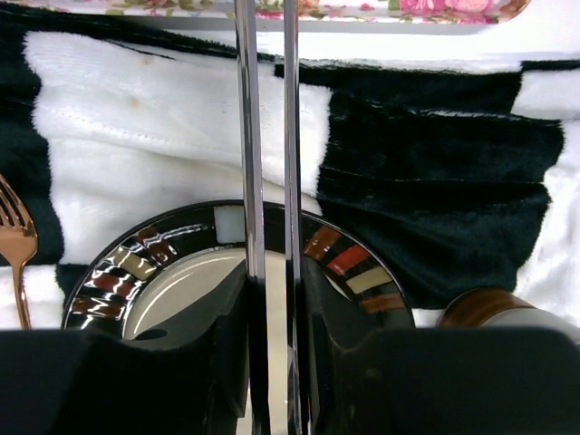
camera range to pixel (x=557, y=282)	25.1 cm.
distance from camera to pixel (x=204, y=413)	6.6 cm.
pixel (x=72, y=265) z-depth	21.6 cm.
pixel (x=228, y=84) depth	18.4 cm.
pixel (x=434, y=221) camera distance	22.2 cm.
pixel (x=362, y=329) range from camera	7.5 cm.
